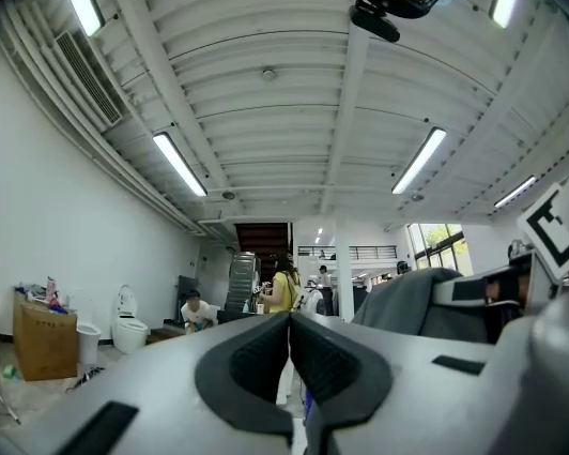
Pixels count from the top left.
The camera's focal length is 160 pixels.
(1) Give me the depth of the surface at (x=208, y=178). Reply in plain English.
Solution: Roughly 2.6 m.
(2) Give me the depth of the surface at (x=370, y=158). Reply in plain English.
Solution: Roughly 2.1 m.
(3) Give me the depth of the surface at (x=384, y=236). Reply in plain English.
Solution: Roughly 5.6 m.
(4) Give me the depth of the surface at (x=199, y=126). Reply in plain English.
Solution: Roughly 1.7 m.
